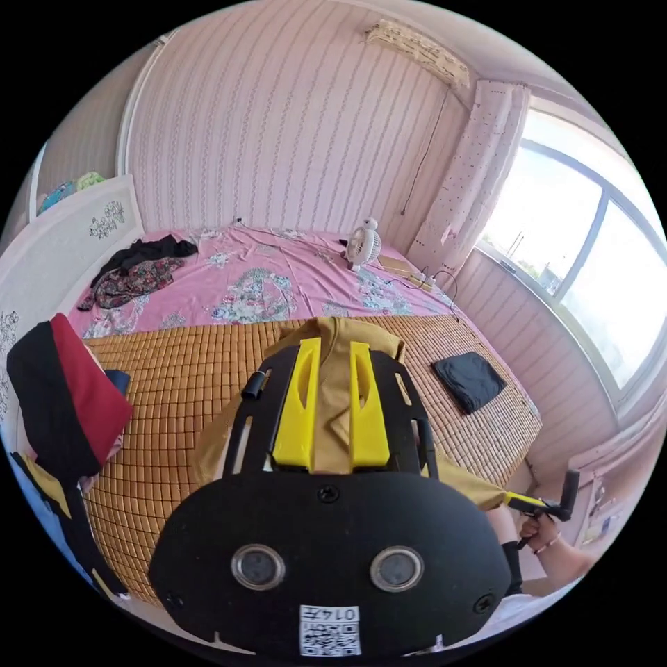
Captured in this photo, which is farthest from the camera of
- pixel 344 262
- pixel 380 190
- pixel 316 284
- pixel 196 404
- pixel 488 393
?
pixel 380 190

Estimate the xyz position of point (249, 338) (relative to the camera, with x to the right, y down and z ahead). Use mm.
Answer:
(-287, -2, 603)

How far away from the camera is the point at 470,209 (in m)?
1.22

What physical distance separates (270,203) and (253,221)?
0.20 m

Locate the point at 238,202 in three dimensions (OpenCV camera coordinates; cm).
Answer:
(-76.0, -105.4, 118.0)

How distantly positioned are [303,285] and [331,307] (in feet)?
0.63

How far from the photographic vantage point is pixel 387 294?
103.4cm

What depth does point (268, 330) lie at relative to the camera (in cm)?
65.2

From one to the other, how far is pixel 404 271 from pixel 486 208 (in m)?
0.96

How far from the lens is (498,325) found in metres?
1.31

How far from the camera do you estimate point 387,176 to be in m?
1.34

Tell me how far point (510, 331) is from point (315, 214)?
1.89 meters

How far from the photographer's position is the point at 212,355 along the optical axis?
519 mm

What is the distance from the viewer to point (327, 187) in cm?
131.6

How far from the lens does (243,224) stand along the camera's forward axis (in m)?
1.30

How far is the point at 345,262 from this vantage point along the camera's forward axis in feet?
3.87

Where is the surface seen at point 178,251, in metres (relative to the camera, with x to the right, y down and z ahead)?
(-0.904, -0.497, 0.827)

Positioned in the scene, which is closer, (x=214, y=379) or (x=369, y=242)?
(x=214, y=379)

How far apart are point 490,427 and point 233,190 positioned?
81.23 inches

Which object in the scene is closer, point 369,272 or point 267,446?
point 267,446

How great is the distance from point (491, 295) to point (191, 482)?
2060mm

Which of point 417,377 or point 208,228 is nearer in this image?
point 417,377

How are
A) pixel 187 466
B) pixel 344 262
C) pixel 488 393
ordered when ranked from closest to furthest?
pixel 187 466, pixel 488 393, pixel 344 262
